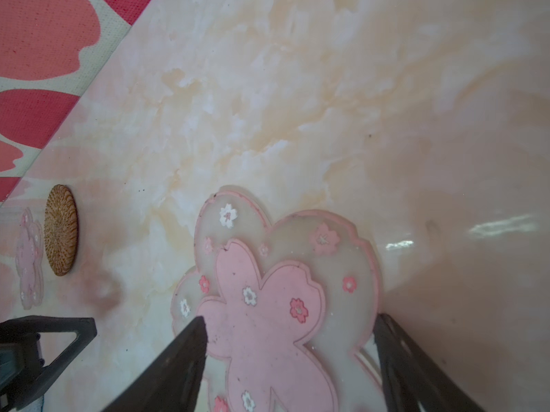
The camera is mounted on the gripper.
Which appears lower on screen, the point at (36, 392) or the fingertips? the point at (36, 392)
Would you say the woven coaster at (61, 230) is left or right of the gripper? left
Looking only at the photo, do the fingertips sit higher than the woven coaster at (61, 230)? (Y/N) N
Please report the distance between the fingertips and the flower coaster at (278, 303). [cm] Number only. 3.1
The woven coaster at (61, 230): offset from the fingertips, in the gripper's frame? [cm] left by 28.4, down by 7.7 and forward by 18.1
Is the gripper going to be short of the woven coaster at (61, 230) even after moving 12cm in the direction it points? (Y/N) Y
